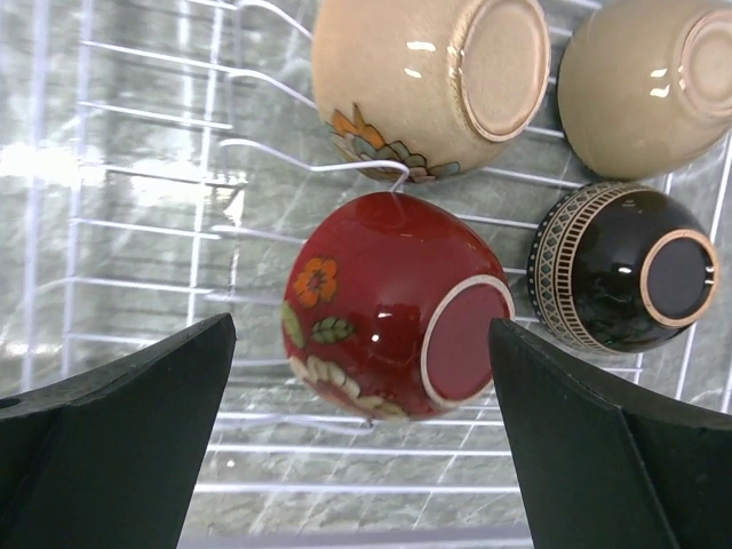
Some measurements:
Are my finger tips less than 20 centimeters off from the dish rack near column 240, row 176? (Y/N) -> Y
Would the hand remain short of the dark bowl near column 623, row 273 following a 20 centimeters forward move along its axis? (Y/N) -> N
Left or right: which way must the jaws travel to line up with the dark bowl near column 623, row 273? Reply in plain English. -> Right, that's it.
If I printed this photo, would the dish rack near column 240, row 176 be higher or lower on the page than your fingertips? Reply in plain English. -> In the photo, the dish rack near column 240, row 176 appears higher than the fingertips.
